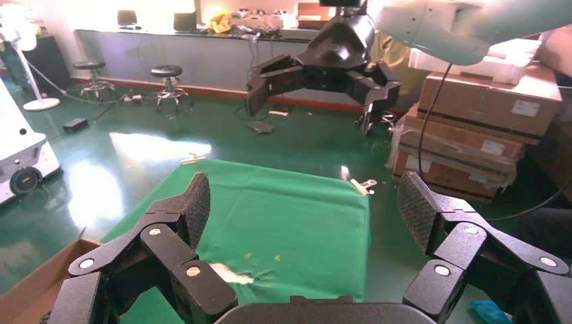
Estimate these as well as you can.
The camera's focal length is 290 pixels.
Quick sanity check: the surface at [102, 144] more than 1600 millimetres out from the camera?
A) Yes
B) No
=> A)
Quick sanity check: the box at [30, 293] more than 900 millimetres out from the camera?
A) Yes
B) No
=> B)
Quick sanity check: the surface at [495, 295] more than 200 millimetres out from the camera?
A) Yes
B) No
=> B)
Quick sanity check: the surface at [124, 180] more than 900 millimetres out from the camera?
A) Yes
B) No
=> A)
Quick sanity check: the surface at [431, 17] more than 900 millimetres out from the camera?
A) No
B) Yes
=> A)
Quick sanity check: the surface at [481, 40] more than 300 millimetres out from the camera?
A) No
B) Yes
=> B)
